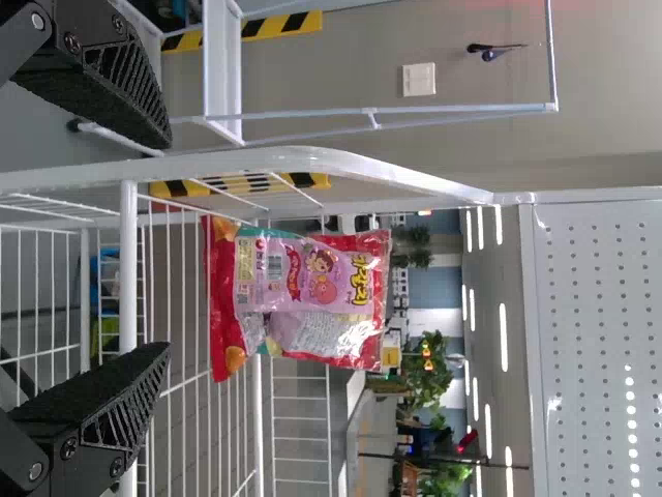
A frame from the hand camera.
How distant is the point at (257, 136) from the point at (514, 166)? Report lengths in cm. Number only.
97.9
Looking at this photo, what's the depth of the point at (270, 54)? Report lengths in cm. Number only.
166.5
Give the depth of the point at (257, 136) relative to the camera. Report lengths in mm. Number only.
1620
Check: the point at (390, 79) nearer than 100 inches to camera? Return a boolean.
True
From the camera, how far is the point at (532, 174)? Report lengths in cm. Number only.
157.3
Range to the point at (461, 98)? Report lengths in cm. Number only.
148.0
